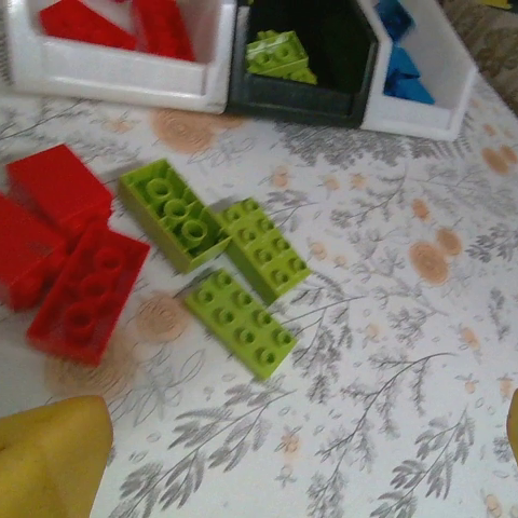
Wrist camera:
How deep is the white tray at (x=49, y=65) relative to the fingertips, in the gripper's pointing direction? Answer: 17.8 centimeters
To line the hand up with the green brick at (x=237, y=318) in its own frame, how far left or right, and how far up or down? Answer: left: 3.8 centimeters; down: 6.2 centimeters
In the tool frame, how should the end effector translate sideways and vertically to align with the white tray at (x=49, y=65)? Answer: left: 13.8 centimeters; up: 6.8 centimeters
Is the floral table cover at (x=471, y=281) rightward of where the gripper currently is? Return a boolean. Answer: true
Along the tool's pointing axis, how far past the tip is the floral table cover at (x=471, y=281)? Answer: 25.1 centimeters
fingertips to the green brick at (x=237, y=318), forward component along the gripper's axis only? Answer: 13.0 centimeters
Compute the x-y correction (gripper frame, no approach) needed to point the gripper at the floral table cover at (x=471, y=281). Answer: right: 14.6 centimeters; down: 10.4 centimeters
